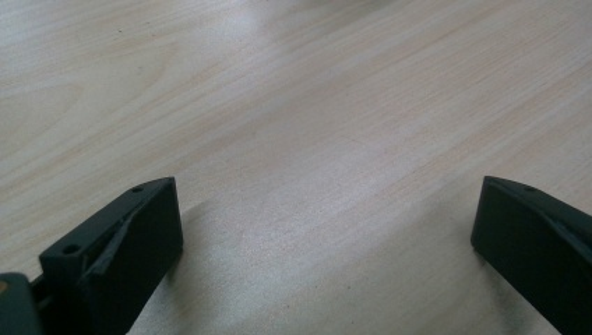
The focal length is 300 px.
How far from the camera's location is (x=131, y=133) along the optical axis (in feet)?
0.38

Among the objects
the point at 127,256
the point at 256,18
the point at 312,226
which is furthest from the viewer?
the point at 256,18

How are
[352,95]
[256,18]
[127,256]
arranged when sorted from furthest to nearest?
[256,18] → [352,95] → [127,256]

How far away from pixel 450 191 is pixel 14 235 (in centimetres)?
14.8

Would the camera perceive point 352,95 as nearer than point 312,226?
No

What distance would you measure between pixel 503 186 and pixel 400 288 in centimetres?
4.2

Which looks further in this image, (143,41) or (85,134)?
(143,41)

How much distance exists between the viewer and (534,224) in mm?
63

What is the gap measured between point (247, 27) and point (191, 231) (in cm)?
9.8

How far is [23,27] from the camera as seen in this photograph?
143 millimetres

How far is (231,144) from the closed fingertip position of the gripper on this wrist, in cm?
3.8

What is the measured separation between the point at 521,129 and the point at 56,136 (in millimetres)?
181

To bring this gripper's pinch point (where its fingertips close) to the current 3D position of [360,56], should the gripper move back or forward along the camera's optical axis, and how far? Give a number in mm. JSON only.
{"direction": "forward", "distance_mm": 22}

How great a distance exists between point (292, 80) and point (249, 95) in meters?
0.02

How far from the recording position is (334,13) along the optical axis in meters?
0.15

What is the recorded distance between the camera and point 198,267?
0.311 feet

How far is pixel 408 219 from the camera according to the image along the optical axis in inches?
3.99

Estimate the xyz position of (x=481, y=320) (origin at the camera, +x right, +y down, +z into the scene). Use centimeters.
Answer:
(5.5, 4.5, 8.8)

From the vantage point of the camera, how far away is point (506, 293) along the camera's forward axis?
0.299ft

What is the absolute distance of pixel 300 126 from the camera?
0.12 meters

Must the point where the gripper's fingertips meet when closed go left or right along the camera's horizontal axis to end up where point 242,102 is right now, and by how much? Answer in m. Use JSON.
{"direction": "left", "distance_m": 0.032}

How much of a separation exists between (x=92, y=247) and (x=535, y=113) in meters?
0.15

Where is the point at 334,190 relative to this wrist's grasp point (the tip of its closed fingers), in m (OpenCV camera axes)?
(0.003, 0.002, -0.007)

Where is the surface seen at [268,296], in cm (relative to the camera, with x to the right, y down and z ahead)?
(-0.8, 3.9, 9.0)

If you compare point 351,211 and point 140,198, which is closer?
point 140,198

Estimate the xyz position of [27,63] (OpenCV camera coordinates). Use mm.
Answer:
(-118, -46, 133)

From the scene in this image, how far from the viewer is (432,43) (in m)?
0.14
